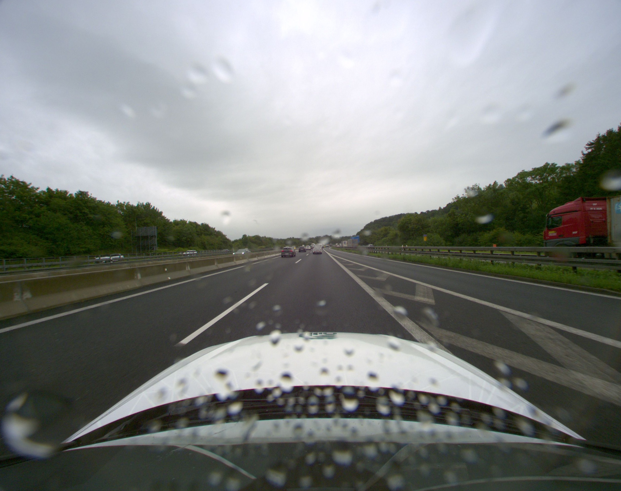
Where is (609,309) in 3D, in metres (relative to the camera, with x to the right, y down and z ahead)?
(6.55, 1.43, 5.17)

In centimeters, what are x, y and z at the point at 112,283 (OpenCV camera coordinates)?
(-702, 136, 806)

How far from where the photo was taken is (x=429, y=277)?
10.6 metres

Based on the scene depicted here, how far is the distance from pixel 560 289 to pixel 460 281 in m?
2.77

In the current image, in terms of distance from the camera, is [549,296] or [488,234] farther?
[488,234]

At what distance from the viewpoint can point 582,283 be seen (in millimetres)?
7829

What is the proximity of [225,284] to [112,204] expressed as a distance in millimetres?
67486

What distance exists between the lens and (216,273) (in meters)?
13.7

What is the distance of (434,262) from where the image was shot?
17131mm

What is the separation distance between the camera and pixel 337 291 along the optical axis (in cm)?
777

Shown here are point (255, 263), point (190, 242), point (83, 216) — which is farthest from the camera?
point (190, 242)

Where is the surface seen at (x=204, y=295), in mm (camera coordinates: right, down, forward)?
(-3562, 1644, 7516)

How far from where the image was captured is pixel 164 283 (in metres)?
10.1

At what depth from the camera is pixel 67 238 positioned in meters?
40.1

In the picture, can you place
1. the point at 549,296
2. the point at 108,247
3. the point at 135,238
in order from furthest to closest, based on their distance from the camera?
1. the point at 135,238
2. the point at 108,247
3. the point at 549,296

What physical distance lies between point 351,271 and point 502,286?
6.85 meters

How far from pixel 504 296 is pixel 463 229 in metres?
78.3

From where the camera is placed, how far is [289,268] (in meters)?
16.3

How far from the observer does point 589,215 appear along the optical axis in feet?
44.4

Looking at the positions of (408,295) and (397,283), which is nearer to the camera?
(408,295)

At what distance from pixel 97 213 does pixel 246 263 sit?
4874 centimetres

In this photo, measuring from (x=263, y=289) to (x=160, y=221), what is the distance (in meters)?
69.2

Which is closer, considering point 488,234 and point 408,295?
point 408,295
